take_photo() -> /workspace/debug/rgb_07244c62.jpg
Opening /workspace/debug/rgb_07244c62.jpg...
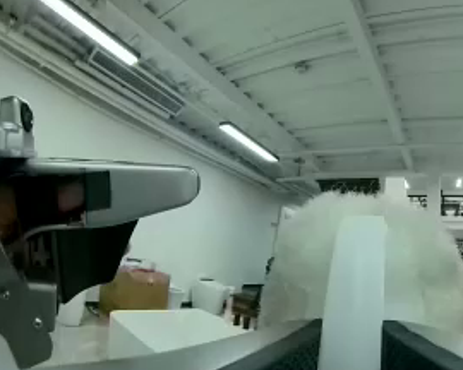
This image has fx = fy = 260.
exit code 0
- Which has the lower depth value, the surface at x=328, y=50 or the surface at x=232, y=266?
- The surface at x=328, y=50.
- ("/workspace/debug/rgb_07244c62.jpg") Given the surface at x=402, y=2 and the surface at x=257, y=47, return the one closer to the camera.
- The surface at x=402, y=2.
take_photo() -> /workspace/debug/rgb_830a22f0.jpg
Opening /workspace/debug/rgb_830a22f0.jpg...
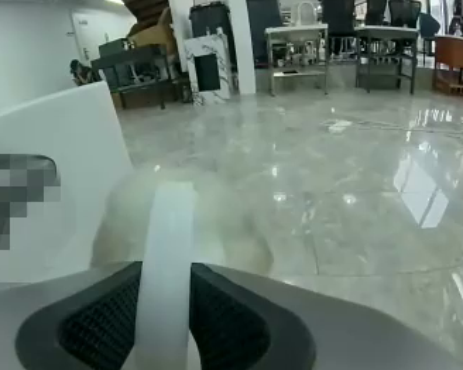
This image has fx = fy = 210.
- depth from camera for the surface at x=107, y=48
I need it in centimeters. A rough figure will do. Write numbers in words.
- Two hundred sixty-one centimetres.
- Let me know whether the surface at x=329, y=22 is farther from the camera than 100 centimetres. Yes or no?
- Yes.
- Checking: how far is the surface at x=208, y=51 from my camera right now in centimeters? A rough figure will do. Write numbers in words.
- Two hundred twelve centimetres.
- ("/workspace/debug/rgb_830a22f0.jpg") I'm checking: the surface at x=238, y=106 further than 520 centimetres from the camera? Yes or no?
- No.
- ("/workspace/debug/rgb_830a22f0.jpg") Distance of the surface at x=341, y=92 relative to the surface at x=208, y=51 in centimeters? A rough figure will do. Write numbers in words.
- One hundred sixty-seven centimetres.
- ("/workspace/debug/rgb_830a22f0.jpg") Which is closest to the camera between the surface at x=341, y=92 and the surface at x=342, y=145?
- The surface at x=342, y=145.
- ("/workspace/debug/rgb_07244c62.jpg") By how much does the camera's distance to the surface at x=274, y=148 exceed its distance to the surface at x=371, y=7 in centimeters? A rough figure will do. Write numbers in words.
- Three hundred six centimetres.
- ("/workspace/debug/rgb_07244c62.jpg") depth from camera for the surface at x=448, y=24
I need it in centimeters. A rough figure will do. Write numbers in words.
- One hundred twenty-five centimetres.
